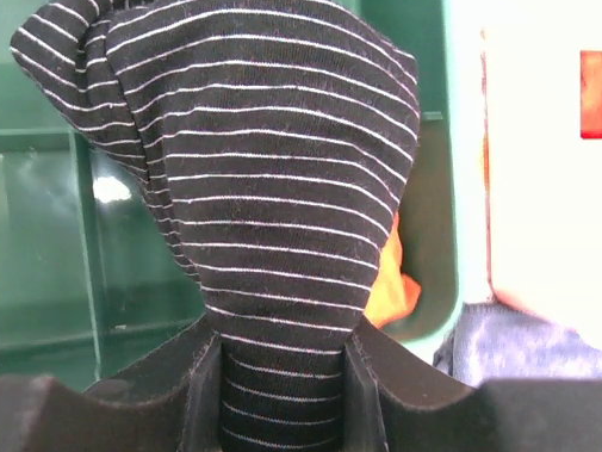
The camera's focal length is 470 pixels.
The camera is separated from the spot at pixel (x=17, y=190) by 25 cm.
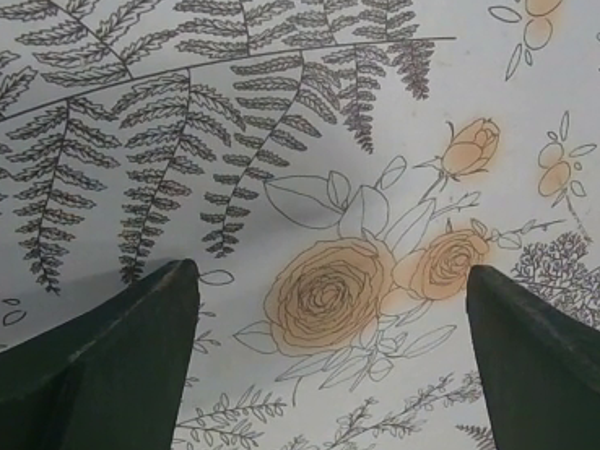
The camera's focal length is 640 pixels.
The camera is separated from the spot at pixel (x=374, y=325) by 20 cm.
